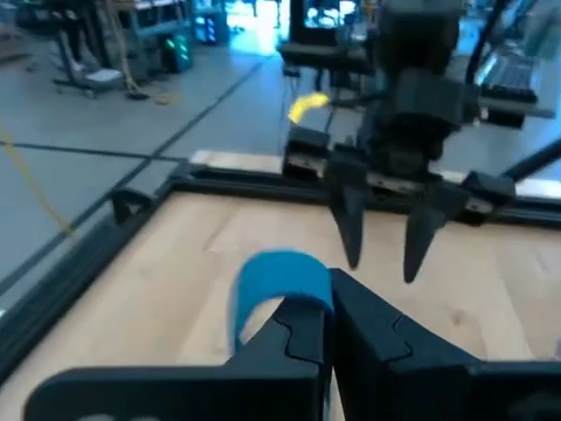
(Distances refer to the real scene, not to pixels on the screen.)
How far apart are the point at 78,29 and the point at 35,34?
817 mm

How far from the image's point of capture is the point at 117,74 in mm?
4202

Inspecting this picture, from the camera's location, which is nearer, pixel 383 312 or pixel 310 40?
pixel 383 312

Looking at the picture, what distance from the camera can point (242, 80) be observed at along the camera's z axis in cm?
444.6

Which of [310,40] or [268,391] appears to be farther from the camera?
[310,40]

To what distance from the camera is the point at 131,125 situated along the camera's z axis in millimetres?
3319

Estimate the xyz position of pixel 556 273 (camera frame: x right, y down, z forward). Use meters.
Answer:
(0.375, 0.085, 0.503)

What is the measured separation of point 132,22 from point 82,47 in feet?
2.160

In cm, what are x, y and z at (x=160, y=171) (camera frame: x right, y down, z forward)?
(-81.6, -26.6, 258.8)

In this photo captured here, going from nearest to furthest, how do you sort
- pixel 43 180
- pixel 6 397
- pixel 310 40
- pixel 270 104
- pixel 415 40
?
pixel 415 40 < pixel 6 397 < pixel 310 40 < pixel 43 180 < pixel 270 104

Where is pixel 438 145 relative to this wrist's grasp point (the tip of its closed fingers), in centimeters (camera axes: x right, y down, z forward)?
(11.2, -7.1, 18.3)

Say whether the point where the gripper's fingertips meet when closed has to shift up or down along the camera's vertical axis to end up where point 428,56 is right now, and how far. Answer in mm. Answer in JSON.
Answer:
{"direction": "up", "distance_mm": 136}

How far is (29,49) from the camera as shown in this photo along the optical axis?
5038mm

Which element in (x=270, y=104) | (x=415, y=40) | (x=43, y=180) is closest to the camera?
(x=415, y=40)

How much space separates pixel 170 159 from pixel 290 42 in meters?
1.809

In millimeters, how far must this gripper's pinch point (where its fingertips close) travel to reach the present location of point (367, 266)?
431

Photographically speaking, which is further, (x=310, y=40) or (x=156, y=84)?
(x=156, y=84)

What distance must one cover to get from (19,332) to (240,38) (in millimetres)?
5661

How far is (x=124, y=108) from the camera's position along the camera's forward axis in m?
3.711

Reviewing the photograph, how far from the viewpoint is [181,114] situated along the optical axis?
3558mm

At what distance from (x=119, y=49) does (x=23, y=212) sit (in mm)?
2716

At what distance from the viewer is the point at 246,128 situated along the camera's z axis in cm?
323.6

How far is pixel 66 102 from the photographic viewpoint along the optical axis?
3901 millimetres

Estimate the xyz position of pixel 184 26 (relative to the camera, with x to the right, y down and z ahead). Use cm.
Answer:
(-120.7, -230.5, 475.0)

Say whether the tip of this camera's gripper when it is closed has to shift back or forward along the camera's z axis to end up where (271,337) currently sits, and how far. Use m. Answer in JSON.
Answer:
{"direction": "back", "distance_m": 0.043}

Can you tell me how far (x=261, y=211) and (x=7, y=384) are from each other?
397mm

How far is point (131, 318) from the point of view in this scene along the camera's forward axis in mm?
446
